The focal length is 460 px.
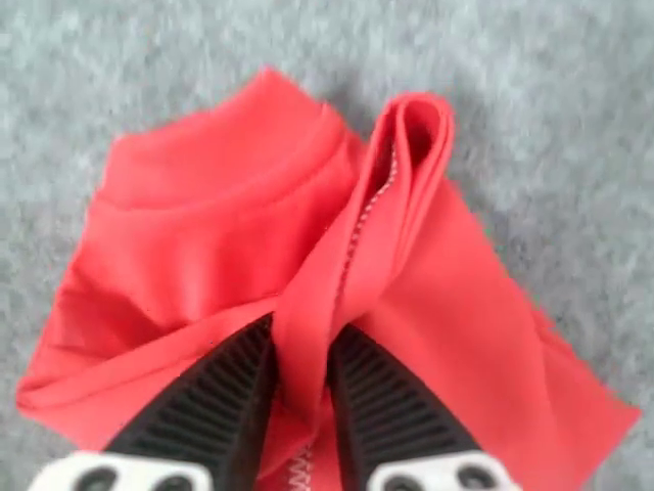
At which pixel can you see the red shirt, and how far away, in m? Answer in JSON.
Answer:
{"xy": [195, 235], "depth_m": 0.129}

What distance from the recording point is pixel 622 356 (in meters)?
0.169

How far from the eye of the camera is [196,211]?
12.7 cm

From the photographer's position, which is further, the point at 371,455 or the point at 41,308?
the point at 41,308

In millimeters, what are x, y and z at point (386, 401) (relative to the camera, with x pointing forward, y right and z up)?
(95, 10, -32)

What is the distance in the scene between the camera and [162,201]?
12.8cm

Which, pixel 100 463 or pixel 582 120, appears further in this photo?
pixel 582 120

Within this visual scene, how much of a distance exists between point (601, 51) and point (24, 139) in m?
0.176

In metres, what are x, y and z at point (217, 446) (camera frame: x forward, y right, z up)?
(0.081, -0.021, -0.035)

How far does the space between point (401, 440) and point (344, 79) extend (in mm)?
101

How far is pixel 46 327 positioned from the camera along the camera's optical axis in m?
0.138

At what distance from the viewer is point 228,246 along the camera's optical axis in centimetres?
13.1

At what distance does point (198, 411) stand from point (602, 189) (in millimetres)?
139

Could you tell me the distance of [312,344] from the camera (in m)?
0.119

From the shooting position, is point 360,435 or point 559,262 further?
point 559,262

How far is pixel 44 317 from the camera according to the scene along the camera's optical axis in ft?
0.506

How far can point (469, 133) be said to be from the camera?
14.5 cm

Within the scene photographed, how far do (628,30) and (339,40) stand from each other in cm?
8.8
